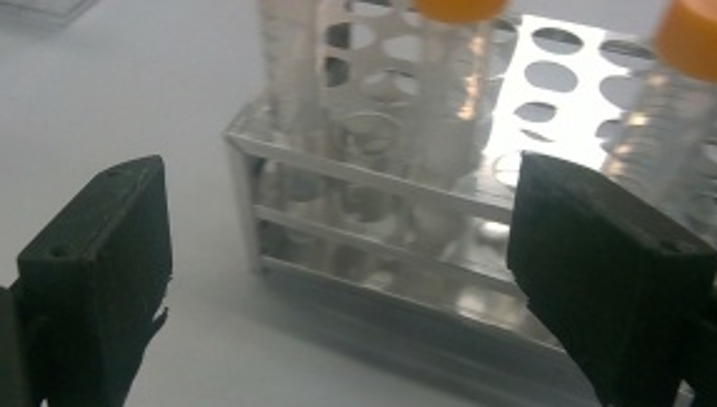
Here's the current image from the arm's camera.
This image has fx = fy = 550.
(1) Estimate depth: the surface at (81, 28).
(1) 32.3 cm
(2) 21.1 cm
(3) 13.7 cm
Solution: 1
(2) Would you say the surface at (26, 98) or the surface at (128, 320) is farther from the camera?
(1) the surface at (128, 320)
(2) the surface at (26, 98)
Solution: 2
(3) Find the depth of the surface at (271, 343).
(1) 190.2 cm
(2) 19.5 cm
(3) 41.7 cm
(4) 89.0 cm
Solution: 2
(4) Work out how far the surface at (103, 310) is from the camera's viewpoint.
(1) 24.4 cm
(2) 13.0 cm
(3) 7.0 cm
(4) 3.7 cm
Solution: 3
(5) how far away is the surface at (251, 8) from the camera in this shot
(1) 7.4 cm
(2) 34.5 cm
(3) 3.5 cm
(4) 16.0 cm
Solution: 2
